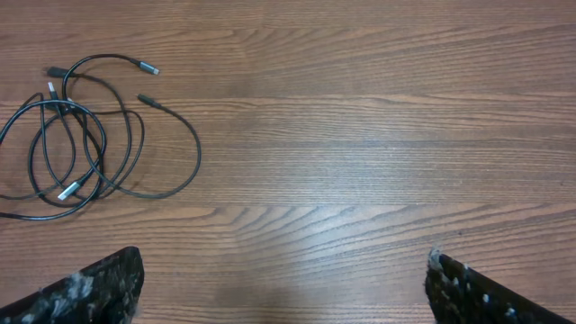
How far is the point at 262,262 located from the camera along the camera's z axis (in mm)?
369

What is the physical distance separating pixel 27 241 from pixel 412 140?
21.07 inches

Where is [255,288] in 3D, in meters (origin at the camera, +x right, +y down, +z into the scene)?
(-0.042, 0.156, 0.360)

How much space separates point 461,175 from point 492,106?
0.395 feet

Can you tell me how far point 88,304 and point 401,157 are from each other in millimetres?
393

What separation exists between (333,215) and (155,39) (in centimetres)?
39.0

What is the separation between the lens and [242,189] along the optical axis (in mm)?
395

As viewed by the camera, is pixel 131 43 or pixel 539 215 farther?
pixel 131 43

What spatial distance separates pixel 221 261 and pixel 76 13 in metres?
0.474

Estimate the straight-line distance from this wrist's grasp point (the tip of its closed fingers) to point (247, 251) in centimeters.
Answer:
29.3

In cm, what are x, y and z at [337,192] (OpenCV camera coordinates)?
(6.4, 4.0, 39.2)

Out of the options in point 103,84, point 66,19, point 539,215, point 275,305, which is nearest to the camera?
point 275,305

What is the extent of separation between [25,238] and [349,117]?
1.528 ft

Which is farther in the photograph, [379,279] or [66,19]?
[66,19]

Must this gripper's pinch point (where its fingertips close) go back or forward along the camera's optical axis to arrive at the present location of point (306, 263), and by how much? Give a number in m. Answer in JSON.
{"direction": "forward", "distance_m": 0.272}

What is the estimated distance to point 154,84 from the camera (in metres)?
0.443

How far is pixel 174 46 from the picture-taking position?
0.461 meters

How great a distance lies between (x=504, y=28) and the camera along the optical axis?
1.513ft

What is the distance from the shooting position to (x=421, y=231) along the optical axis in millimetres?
376

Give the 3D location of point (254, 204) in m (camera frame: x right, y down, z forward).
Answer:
(-0.046, 0.056, 0.389)

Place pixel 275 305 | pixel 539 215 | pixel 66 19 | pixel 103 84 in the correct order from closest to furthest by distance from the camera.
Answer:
pixel 275 305, pixel 539 215, pixel 103 84, pixel 66 19

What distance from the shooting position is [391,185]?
393 mm

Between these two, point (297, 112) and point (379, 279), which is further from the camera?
point (297, 112)

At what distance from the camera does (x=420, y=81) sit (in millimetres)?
436

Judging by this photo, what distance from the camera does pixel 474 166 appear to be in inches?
15.69

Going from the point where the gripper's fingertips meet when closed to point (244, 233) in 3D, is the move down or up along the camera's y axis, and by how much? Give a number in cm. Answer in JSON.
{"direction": "down", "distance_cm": 5.8}

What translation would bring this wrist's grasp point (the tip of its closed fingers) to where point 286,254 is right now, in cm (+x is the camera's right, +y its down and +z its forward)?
(-0.2, 8.3, 27.6)
